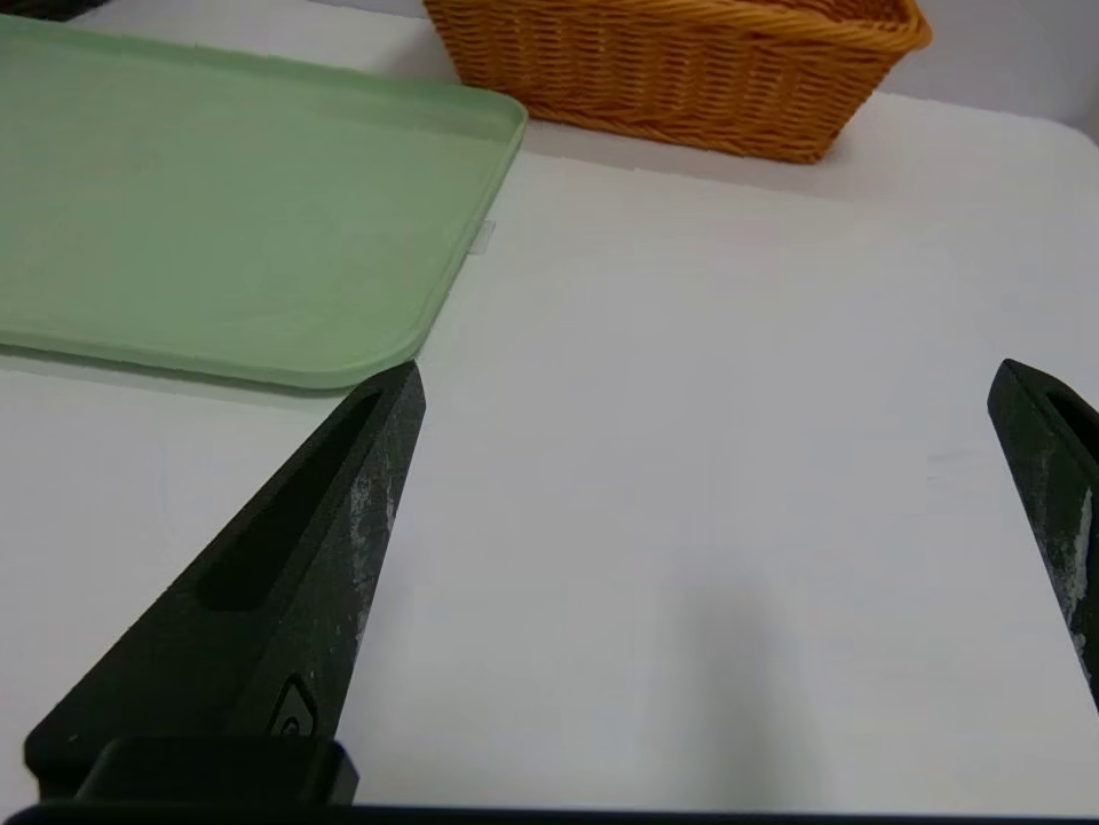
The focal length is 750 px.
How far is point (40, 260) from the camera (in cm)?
28.7
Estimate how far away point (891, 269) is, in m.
0.37
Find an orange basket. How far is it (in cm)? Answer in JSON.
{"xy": [733, 76], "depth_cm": 40.5}
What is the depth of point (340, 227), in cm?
33.0
